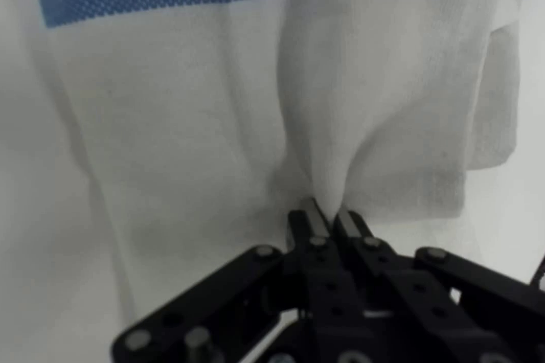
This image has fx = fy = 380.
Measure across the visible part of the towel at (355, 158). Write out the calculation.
Real size ≈ 19.4 cm
Opposite edges: (86, 158), (506, 158)
Apparent size = 506 - 86 = 420 px
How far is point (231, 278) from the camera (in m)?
0.11
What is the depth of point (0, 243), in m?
0.15
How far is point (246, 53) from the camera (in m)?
0.15
